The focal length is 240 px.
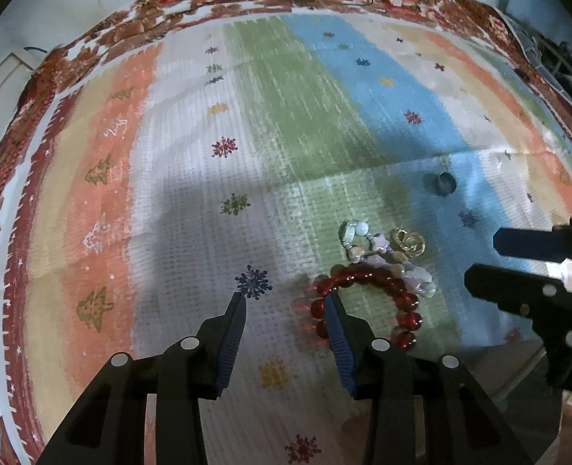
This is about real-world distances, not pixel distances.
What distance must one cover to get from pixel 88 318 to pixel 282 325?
15.3cm

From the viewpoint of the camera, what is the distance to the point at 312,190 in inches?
6.87

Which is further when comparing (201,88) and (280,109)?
(201,88)

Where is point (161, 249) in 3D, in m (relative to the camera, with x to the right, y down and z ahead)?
(-0.090, 0.012, 0.157)

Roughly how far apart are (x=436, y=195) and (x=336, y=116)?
114 millimetres

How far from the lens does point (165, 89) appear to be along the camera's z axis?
236mm

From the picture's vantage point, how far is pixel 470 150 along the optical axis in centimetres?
19.4

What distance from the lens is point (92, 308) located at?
13.8cm

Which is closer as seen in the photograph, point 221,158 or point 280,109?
point 221,158

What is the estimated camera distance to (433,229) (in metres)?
0.163

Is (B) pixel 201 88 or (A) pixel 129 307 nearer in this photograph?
(A) pixel 129 307

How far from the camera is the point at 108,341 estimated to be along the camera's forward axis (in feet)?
0.419

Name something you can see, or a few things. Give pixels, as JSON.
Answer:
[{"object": "red bead bracelet", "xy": [394, 285]}, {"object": "dark ring", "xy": [444, 182]}]

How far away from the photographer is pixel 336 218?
0.548ft

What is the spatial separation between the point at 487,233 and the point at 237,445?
25.4cm

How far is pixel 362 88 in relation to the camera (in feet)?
0.739

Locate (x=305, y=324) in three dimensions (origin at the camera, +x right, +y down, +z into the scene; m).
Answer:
(0.012, 0.056, 0.140)

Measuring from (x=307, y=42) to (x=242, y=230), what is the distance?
0.308 meters
